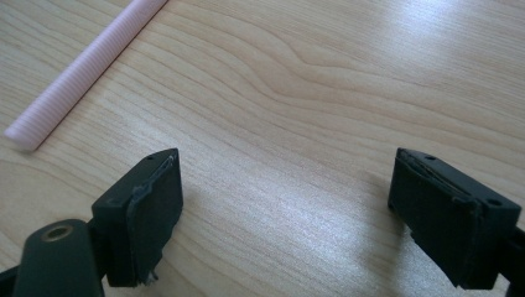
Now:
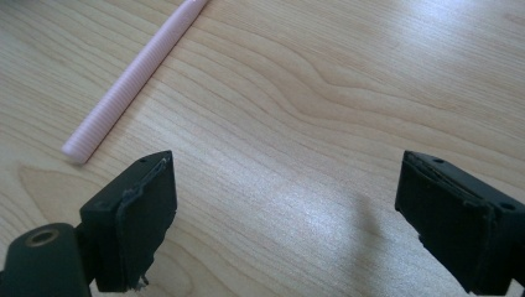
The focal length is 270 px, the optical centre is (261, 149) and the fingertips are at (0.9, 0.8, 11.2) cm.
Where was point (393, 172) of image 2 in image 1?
[375, 152]
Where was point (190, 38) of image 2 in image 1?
[159, 21]
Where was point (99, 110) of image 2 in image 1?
[52, 92]
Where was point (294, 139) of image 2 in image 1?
[267, 120]
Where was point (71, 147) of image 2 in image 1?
[16, 131]
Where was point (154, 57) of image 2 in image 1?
[118, 39]
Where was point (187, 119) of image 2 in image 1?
[153, 102]
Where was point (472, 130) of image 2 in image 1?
[458, 107]
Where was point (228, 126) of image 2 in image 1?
[197, 109]
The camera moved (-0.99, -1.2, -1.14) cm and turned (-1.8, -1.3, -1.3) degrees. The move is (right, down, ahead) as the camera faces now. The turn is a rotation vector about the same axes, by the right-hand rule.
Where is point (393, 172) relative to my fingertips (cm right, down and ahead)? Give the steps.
Match in image 1: (375, 152)
Lens distortion: small
Corrected for the turn = (375, 152) rotated by (1.8, 1.3, 1.3) degrees = (382, 146)
Parallax in y = 146 - 172 = -26 px
Pixels from centre = 146 - 149 = -3 px
Depth = (focal length * move down - pixels from centre * move ahead) / parallax = (270 * (-1.2) - (-3) * (-1.14)) / (-26) = (-324 - 3.42) / (-26) = -327.42 / (-26) = 12.6 cm
Right of the camera = (x - centre x) * depth / focal length = (393 - 261) * 12.6 / 270 = 6.2 cm
Down from the camera = (y - centre y) * depth / focal length = (172 - 149) * 12.6 / 270 = 1.1 cm
From the fingertips = (right, down, depth) - fingertips = (6.2, 1.1, 12.6) - (0.9, 0.8, 11.2) = (5.3, 0.3, 1.4) cm
If I closed now, would that point be between the fingertips? no
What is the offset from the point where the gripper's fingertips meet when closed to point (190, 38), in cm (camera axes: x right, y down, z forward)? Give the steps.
Match in image 1: (159, 21)
Lens distortion: small
Corrected for the turn = (159, 21) rotated by (1.8, 1.3, 1.3) degrees = (167, 9)
Parallax in y = 9 - 38 = -29 px
Pixels from centre = 9 - 149 = -140 px
Depth = (focal length * move down - pixels from centre * move ahead) / parallax = (270 * (-1.2) - (-140) * (-1.14)) / (-29) = (-324 - 159.6) / (-29) = -483.6 / (-29) = 16.7 cm
Right of the camera = (x - centre x) * depth / focal length = (190 - 261) * 16.7 / 270 = -4.4 cm
Down from the camera = (y - centre y) * depth / focal length = (38 - 149) * 16.7 / 270 = -6.9 cm
From the fingertips = (right, down, depth) - fingertips = (-4.4, -6.9, 16.7) - (0.9, 0.8, 11.2) = (-5.3, -7.7, 5.5) cm
If I closed now, would that point be between the fingertips? no
